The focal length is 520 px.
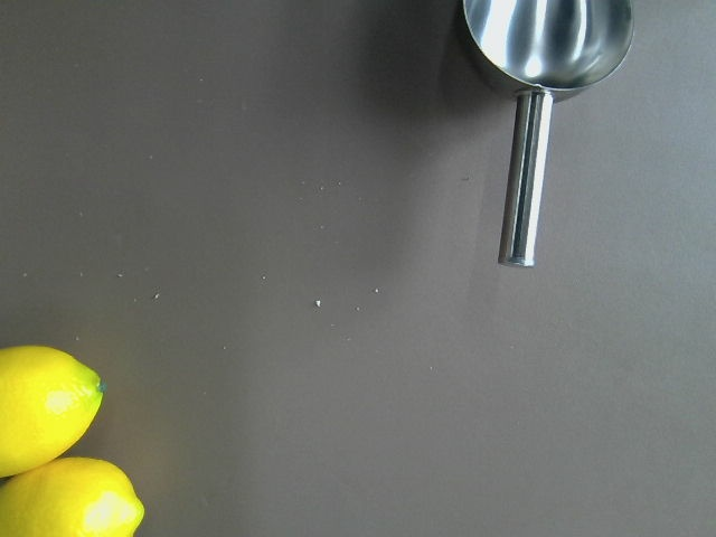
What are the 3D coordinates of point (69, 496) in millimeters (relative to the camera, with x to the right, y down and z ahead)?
(-151, 119, 268)

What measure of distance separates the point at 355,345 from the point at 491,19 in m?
0.210

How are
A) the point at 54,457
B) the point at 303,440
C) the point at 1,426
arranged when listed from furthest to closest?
the point at 303,440 > the point at 54,457 > the point at 1,426

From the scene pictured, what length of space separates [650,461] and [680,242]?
151 millimetres

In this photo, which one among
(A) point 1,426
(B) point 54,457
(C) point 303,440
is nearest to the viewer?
(A) point 1,426

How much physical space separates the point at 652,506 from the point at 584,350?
123 millimetres

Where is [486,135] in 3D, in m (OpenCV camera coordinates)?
(0.079, -0.082, 0.324)

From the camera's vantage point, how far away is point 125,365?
318 mm

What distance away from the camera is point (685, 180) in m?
0.337

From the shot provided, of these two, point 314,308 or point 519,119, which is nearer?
point 519,119

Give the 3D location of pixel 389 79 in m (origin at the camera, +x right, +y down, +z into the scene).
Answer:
(0.019, -0.114, 0.316)

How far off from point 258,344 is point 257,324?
0.040ft

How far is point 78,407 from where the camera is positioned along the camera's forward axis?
0.279 meters

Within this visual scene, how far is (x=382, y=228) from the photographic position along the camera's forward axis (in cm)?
32.4

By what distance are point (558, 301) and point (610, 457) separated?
114mm

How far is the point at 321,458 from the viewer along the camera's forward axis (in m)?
0.334

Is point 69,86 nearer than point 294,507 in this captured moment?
Yes

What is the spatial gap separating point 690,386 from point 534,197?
192 mm

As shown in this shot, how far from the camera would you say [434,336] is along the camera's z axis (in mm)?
333

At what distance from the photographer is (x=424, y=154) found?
1.057ft

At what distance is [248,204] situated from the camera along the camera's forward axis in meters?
0.316

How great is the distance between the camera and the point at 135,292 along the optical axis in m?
0.315

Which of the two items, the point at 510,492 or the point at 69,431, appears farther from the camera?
the point at 510,492
